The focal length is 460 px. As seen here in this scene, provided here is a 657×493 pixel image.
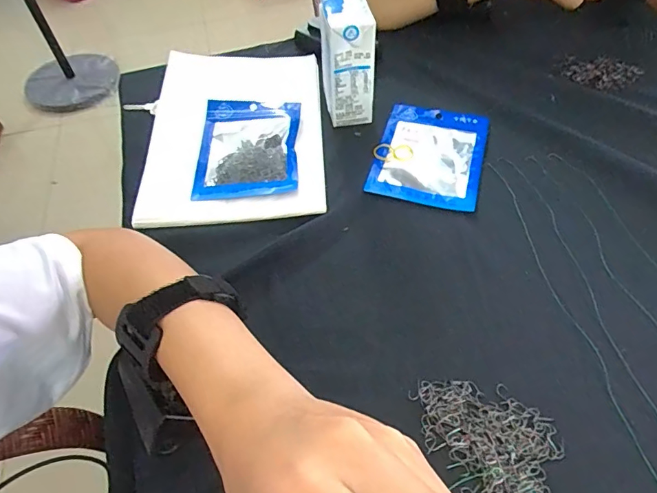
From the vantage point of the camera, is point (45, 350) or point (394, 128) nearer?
point (45, 350)

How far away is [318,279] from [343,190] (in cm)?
9.6

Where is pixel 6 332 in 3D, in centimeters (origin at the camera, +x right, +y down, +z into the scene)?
(-17.6, 4.7, 25.0)

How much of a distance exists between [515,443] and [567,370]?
0.07 meters

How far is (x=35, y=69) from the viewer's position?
184.2 centimetres

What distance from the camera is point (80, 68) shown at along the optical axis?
201.4 cm

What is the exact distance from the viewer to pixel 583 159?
422 millimetres

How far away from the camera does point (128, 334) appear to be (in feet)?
0.83

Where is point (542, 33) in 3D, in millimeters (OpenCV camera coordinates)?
(244, -243, 522)

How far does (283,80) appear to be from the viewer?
0.58m

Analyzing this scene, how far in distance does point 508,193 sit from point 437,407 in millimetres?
202

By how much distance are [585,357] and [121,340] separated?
29.9 centimetres

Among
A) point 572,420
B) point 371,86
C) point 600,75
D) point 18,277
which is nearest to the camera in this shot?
point 18,277

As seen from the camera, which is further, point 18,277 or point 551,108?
point 551,108

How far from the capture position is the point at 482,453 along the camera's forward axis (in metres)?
0.28

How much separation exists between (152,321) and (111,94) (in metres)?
1.92

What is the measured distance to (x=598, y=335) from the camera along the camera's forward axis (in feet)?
1.06

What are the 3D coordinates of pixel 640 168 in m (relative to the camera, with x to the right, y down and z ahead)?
(0.279, -0.070, 0.409)

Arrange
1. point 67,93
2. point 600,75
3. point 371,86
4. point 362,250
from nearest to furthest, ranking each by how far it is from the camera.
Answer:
point 362,250
point 371,86
point 600,75
point 67,93

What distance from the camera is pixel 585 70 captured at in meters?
0.50

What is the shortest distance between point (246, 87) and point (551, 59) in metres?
0.36

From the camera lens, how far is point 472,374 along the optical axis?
311 mm

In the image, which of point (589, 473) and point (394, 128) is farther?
point (394, 128)
